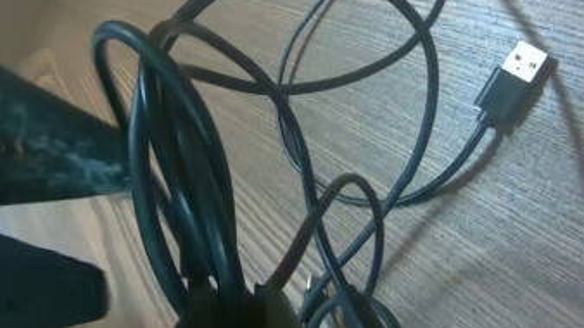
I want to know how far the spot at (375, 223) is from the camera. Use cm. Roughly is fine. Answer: 26cm.
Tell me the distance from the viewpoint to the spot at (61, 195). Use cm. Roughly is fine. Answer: 13cm.
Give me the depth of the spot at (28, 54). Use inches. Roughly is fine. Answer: 33in.
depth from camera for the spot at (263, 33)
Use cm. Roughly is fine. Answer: 36cm.
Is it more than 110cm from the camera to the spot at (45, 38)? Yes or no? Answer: No.
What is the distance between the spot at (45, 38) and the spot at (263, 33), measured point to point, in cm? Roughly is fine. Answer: 55cm.
